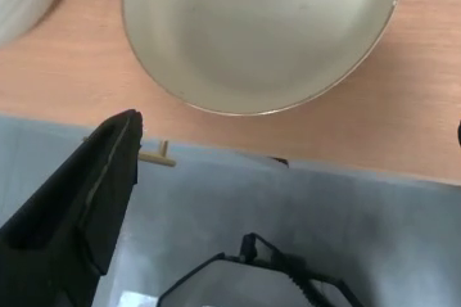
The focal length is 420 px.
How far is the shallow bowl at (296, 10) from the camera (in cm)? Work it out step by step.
Actual span ≈ 14.5 cm
Opposite edges: (122, 10), (393, 10)
Span in the image = 393 − 122 = 271 px
Distance from the camera = focal length × actual span / span in the image = 420 × 14.5 / 271 = 22.5 cm
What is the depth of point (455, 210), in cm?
86.2
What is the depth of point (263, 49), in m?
0.236
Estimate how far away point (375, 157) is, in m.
0.207
